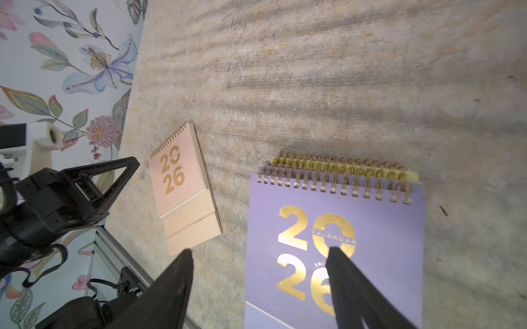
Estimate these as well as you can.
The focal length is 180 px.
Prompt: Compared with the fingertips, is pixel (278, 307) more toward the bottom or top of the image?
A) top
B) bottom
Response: B) bottom

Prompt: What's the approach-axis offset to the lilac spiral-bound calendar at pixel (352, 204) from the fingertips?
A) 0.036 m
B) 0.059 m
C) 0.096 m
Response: B) 0.059 m

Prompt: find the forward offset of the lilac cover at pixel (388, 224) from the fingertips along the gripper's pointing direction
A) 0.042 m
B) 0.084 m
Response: A) 0.042 m

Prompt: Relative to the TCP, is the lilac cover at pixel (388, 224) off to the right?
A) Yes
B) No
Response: A) Yes

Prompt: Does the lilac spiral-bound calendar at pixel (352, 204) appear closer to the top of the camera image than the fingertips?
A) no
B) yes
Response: B) yes

